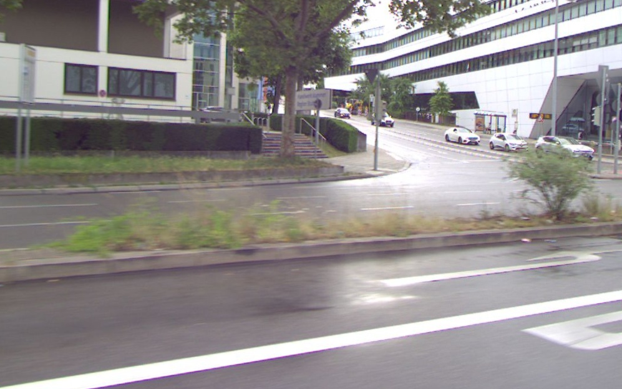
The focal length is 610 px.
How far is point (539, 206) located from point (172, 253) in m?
7.16

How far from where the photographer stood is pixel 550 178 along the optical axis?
1118 centimetres

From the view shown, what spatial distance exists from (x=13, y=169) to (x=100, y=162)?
106 inches

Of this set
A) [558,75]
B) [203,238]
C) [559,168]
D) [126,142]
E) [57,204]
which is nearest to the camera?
[203,238]

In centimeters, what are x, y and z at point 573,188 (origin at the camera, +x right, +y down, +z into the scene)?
(486, -11, 1134)

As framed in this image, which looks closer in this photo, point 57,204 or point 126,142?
point 57,204

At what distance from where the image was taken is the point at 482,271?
24.6ft

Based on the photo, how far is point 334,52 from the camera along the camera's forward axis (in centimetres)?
4804

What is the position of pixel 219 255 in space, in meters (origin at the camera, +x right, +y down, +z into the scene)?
(-1.10, 0.70, 7.47)

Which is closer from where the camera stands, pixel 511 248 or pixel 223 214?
pixel 223 214

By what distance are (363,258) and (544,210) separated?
440cm

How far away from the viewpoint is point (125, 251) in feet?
23.6

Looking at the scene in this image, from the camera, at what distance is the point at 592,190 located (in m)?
12.1

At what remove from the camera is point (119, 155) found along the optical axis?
2138 cm

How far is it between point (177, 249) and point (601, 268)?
521 centimetres

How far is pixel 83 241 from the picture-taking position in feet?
24.1

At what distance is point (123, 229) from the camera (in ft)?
25.0

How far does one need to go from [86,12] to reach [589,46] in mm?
52643

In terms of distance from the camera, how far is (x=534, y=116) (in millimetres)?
63973

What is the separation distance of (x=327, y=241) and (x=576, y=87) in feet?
248

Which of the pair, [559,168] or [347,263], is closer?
[347,263]

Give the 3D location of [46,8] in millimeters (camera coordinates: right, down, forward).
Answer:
(-15023, -10153, 34360)

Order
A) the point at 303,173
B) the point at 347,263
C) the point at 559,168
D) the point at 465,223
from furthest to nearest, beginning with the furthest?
the point at 303,173
the point at 559,168
the point at 465,223
the point at 347,263
